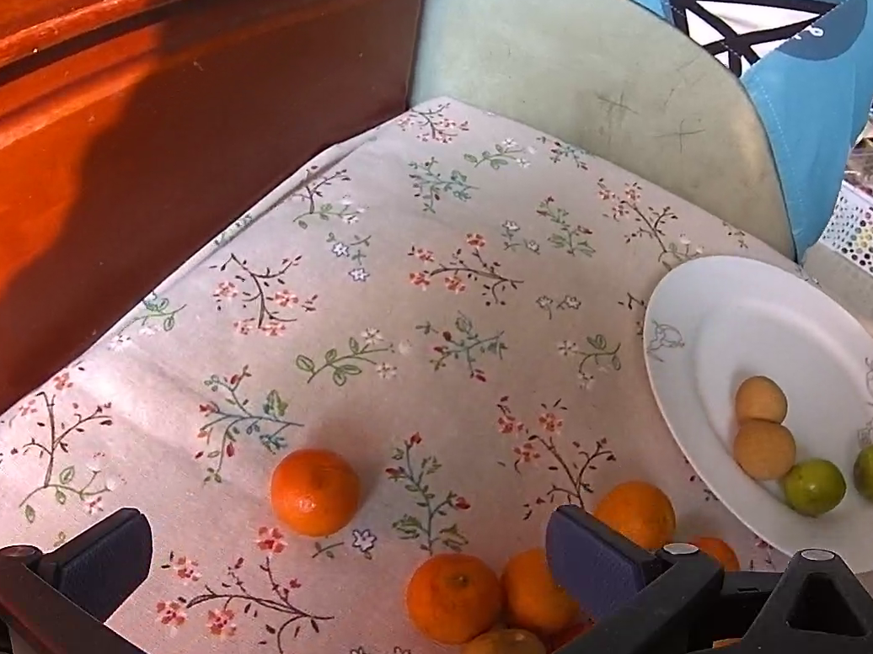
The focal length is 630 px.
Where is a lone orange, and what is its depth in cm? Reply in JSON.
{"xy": [314, 492], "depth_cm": 21.3}
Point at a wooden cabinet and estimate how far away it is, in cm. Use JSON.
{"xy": [13, 160], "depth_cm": 20.1}
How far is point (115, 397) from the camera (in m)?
0.255
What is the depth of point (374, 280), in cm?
31.6
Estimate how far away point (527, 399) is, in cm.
27.6
